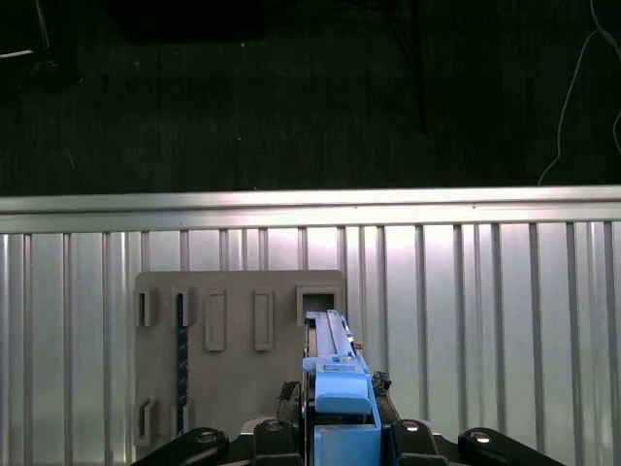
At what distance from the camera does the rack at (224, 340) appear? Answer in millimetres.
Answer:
370 millimetres
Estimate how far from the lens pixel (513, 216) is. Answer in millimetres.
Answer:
395 millimetres
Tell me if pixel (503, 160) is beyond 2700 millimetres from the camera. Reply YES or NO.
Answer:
NO
